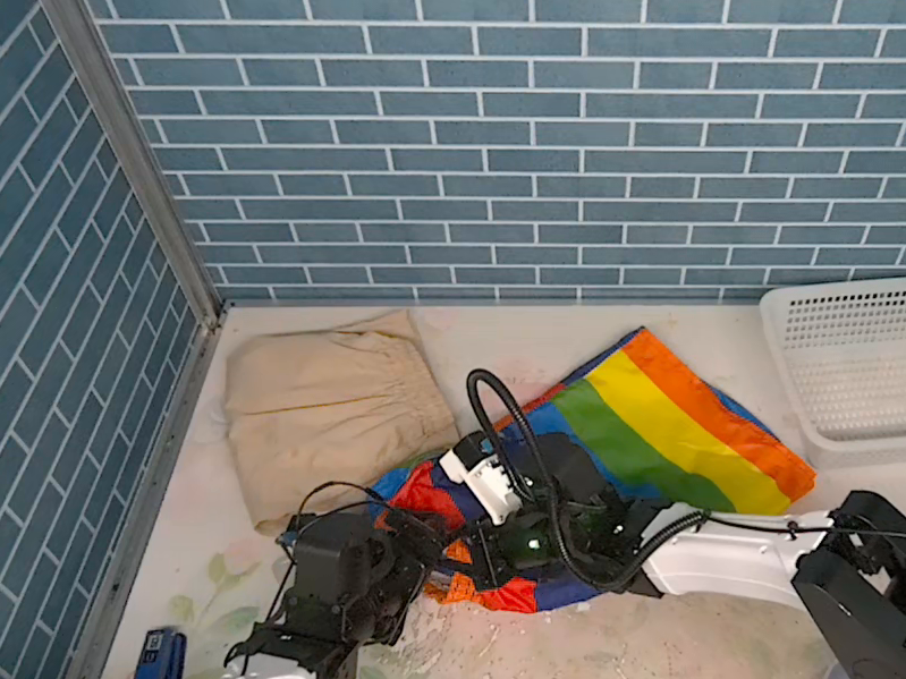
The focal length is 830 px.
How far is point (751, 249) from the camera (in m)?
1.203
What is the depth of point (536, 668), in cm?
89.2
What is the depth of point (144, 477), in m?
1.104
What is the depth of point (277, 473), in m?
1.014
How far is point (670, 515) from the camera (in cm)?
70.6
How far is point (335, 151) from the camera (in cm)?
107.5
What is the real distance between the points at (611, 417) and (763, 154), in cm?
39.4
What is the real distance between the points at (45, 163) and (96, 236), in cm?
10.8
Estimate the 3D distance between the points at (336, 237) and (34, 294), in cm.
40.6
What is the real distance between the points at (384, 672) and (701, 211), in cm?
71.0
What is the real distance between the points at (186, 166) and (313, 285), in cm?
24.6
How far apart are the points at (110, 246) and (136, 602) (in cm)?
43.1
